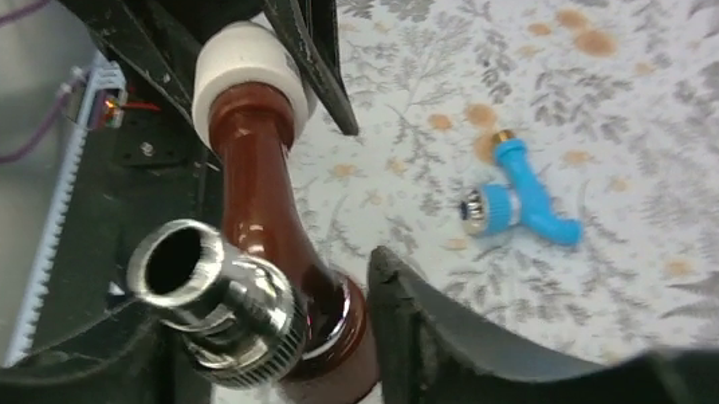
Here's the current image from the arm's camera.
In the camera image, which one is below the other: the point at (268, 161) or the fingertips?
The fingertips.
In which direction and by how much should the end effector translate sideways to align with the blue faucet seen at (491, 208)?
14.6cm right.
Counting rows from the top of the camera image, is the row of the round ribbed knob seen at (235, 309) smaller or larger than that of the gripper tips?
Larger.
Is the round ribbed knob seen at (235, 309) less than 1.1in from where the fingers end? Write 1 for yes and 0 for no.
0
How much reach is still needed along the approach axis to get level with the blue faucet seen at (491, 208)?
Around 15.7cm.
